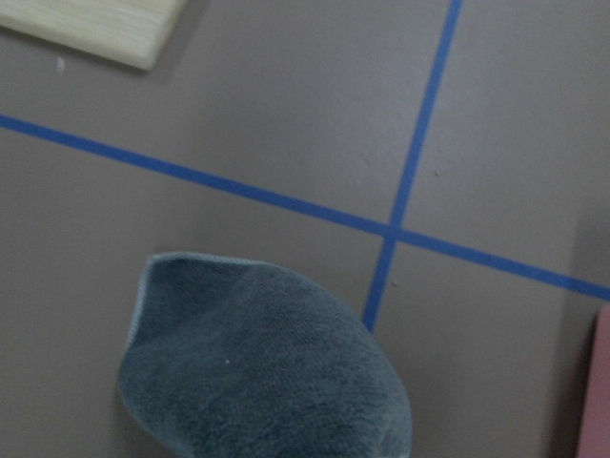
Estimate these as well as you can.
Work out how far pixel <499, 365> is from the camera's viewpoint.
approx. 310 mm

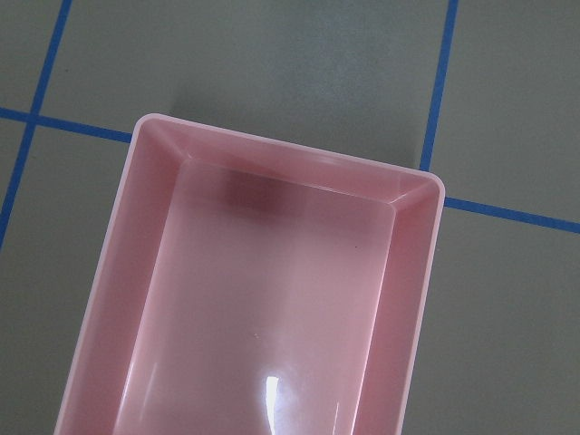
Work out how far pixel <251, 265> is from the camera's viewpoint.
approx. 413 mm

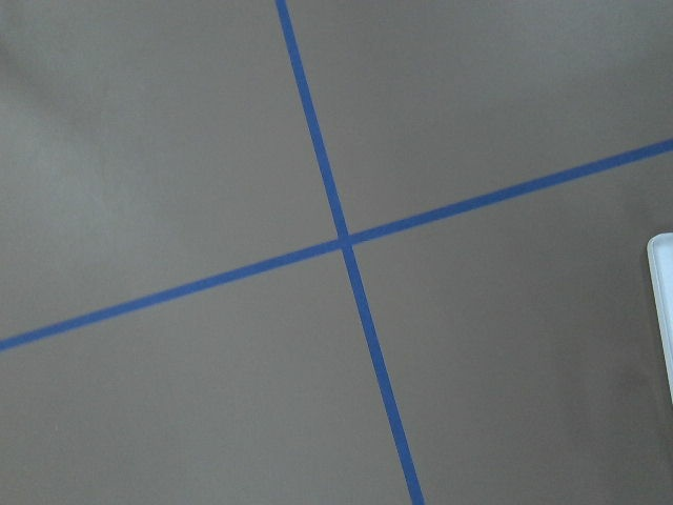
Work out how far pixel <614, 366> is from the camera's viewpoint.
approx. 407 mm

